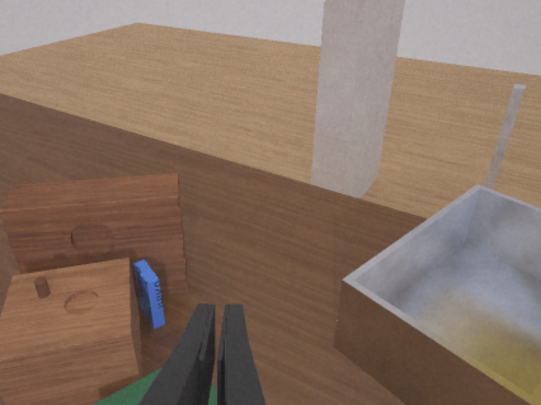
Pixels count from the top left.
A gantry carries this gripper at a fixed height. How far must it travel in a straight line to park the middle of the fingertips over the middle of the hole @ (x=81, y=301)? 206 millimeters
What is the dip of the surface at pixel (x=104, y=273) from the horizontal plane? 0°
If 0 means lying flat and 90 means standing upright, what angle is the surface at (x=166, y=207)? 90°
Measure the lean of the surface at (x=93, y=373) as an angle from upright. 0°
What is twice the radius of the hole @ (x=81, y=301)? 28 millimeters
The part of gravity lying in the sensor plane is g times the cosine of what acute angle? 33°
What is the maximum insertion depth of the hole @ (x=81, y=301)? 5 millimeters
